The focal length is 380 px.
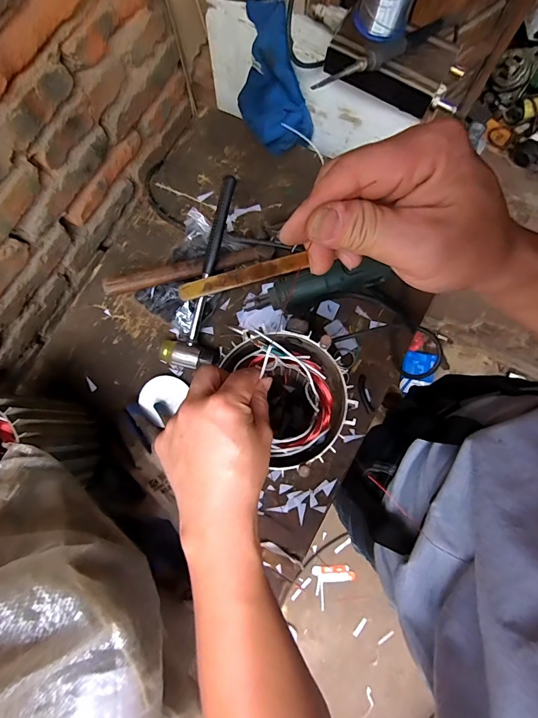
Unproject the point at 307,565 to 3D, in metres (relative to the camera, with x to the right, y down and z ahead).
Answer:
(0.132, 0.707, 1.299)

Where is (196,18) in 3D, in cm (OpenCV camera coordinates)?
(-12.5, -58.3, 65.1)

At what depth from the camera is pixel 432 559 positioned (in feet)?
1.02

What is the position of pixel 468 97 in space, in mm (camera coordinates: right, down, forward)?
(599, -781, 1137)

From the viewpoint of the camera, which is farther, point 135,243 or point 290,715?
point 135,243

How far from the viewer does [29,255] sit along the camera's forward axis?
0.64 metres

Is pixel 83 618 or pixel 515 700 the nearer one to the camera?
pixel 515 700

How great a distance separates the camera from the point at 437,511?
1.087ft

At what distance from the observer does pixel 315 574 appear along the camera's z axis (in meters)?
1.29

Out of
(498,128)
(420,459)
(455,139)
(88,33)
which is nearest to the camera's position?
(455,139)

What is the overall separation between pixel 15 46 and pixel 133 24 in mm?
209

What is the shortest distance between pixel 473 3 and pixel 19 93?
888 mm

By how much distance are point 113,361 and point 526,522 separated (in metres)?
0.51

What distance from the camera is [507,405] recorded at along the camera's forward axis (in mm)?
381

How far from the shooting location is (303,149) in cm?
59.9

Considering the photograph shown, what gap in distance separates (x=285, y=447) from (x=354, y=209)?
251 millimetres

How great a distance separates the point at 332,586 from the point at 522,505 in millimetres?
1198

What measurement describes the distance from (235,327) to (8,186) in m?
0.38

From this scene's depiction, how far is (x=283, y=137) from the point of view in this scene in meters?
0.58

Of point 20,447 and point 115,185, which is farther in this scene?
point 115,185

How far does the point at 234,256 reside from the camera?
55.1cm

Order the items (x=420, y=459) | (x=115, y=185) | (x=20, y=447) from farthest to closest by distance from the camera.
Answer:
(x=115, y=185)
(x=420, y=459)
(x=20, y=447)

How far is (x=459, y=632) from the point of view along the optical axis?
0.850ft
